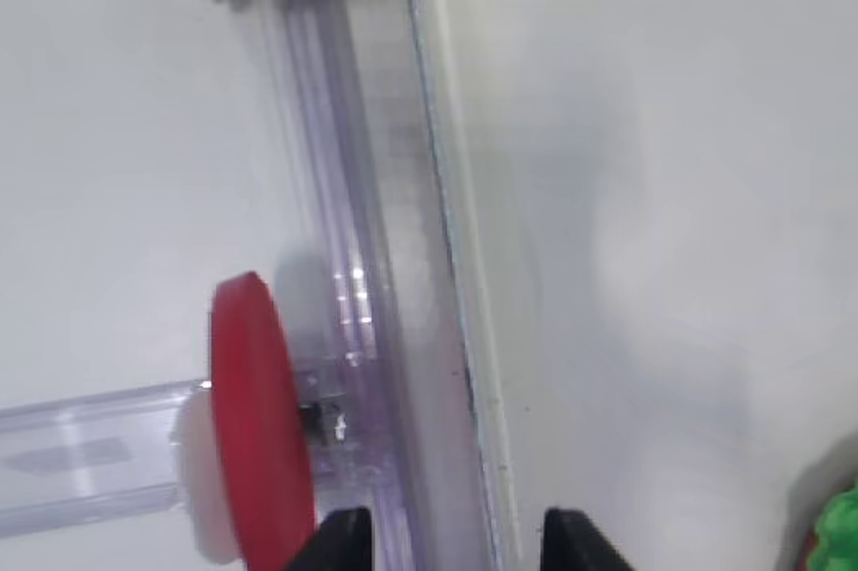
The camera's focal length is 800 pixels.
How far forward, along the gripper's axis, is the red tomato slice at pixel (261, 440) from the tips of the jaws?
2.9 centimeters.
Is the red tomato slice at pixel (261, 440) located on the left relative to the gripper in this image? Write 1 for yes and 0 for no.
1
